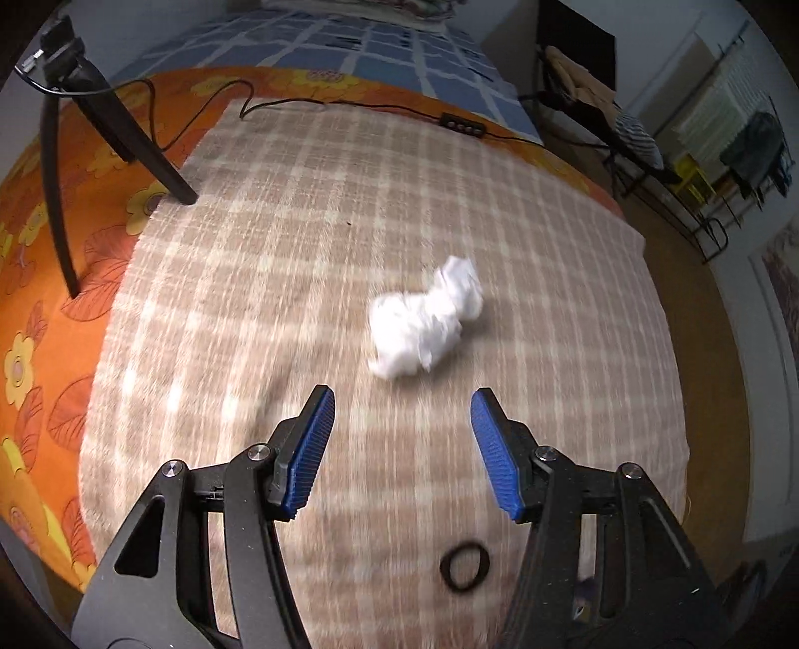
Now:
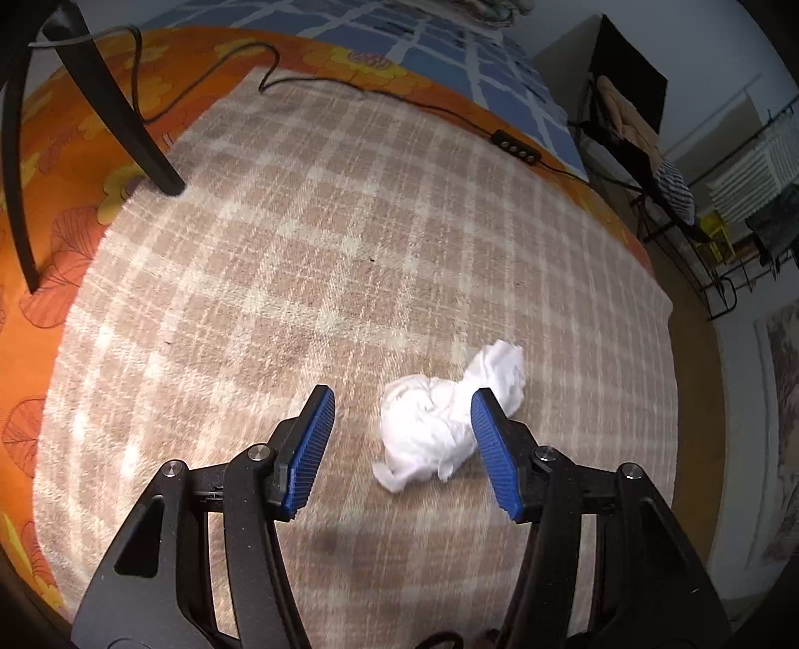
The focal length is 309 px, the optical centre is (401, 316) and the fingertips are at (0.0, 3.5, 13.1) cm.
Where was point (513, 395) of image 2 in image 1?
[472, 297]
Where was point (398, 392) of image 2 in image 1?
[378, 303]
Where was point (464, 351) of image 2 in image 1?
[432, 278]
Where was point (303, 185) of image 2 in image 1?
[289, 181]
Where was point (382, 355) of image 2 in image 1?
[366, 287]
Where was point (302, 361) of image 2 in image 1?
[306, 299]
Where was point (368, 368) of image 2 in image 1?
[356, 297]
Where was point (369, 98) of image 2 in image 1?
[329, 108]
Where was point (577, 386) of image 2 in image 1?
[546, 305]
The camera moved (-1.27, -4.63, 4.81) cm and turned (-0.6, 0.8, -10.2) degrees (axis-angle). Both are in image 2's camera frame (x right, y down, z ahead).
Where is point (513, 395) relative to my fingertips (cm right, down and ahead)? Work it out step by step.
In image 1: (472, 297)
Lens distortion: small
With the camera's turn undone = (472, 297) rotated by (0.6, -0.8, 10.2) degrees = (470, 306)
Disparity in y = 306 - 395 = -89 px
Pixels from centre = 306 - 316 = -10 px
Depth = (focal length * move down - pixels from centre * move ahead) / disparity = (309 * (-4.63) - (-10) * 4.81) / (-89) = (-1430.67 - (-48.1)) / (-89) = -1382.57 / (-89) = 15.5 cm
Right of the camera: about 6.1 cm
Down from the camera: about 4.3 cm
Offset = (right, down, depth) - fingertips = (6.1, 4.3, 15.5) - (0.0, 3.5, 13.1) = (6.1, 0.8, 2.4) cm
Between the fingers? no
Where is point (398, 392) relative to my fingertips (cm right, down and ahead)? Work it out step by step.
In image 1: (378, 303)
Lens distortion: small
With the camera's turn undone = (378, 303) rotated by (0.6, -0.8, 10.2) degrees = (377, 295)
Disparity in y = 295 - 392 = -97 px
Pixels from centre = 295 - 316 = -21 px
Depth = (focal length * move down - pixels from centre * move ahead) / disparity = (309 * (-4.63) - (-21) * 4.81) / (-97) = (-1430.67 - (-101.01)) / (-97) = -1329.66 / (-97) = 13.7 cm
Right of the camera = (x - centre x) * depth / focal length = (398 - 401) * 13.7 / 309 = -0.1 cm
Down from the camera = (y - centre y) * depth / focal length = (392 - 316) * 13.7 / 309 = 3.4 cm
Offset = (right, down, depth) - fingertips = (-0.1, 3.4, 13.7) - (0.0, 3.5, 13.1) = (-0.1, -0.1, 0.6) cm
Between the fingers? maybe
